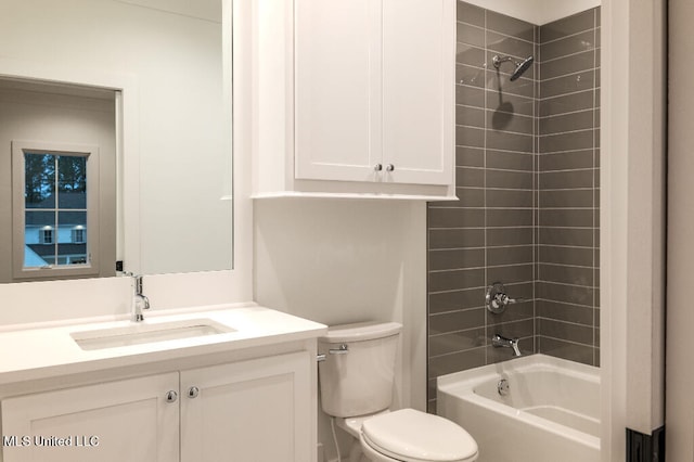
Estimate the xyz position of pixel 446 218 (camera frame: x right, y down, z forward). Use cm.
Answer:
(48, -6, 275)

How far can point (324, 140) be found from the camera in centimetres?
203

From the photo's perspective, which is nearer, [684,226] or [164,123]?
[684,226]

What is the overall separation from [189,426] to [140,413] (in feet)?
0.47

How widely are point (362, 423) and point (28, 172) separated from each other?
149 cm

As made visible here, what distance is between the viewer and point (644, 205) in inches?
20.4

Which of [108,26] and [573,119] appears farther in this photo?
[573,119]

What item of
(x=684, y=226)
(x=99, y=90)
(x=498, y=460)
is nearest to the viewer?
(x=684, y=226)

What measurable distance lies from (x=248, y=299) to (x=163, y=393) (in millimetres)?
737

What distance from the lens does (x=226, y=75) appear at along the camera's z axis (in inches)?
85.3

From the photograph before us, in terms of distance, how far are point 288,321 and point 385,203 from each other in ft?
2.90

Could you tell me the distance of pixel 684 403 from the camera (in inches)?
19.6

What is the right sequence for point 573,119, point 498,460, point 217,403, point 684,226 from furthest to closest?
point 573,119, point 498,460, point 217,403, point 684,226

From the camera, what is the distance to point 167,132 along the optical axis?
81.5 inches

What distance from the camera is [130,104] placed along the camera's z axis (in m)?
1.97

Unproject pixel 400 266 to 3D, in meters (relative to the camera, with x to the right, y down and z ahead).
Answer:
(0.25, 0.16, 2.65)

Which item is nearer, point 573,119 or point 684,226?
point 684,226

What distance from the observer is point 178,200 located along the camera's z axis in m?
2.10

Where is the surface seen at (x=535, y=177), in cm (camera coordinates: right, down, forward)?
(104, -30, 315)

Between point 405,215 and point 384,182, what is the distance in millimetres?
485

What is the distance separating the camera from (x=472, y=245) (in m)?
2.85

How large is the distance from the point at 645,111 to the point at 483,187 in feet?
7.89

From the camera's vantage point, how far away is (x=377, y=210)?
2568mm
